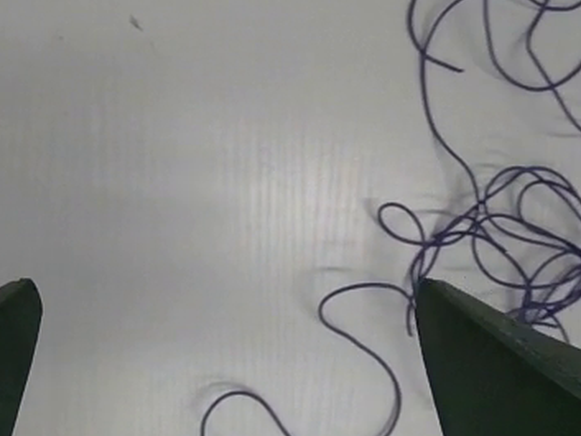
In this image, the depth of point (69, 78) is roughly twenty-seven centimetres.
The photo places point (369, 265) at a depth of thirty-one centimetres.
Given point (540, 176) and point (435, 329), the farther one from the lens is point (540, 176).
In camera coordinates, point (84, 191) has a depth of twenty-eight centimetres.
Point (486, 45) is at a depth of thirty-two centimetres.
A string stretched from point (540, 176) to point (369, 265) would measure nine centimetres.
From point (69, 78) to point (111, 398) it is fifteen centimetres.
